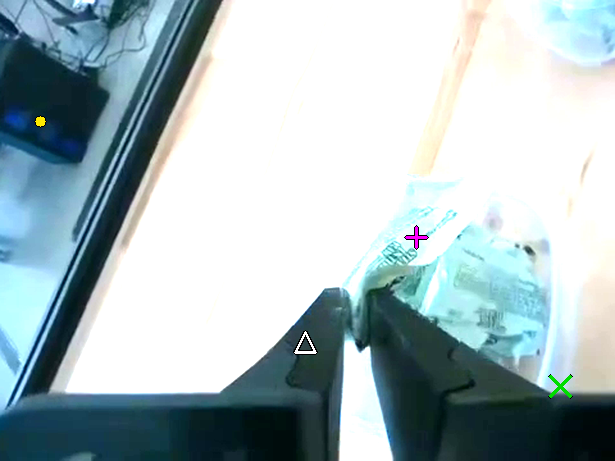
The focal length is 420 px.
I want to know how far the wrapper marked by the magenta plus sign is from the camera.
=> 11.9 centimeters
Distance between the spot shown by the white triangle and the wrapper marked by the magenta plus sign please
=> 5.8 centimeters
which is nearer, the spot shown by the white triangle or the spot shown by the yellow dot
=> the spot shown by the white triangle
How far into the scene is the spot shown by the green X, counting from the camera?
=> 14.6 centimeters
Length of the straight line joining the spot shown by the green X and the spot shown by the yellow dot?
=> 259.6 centimeters
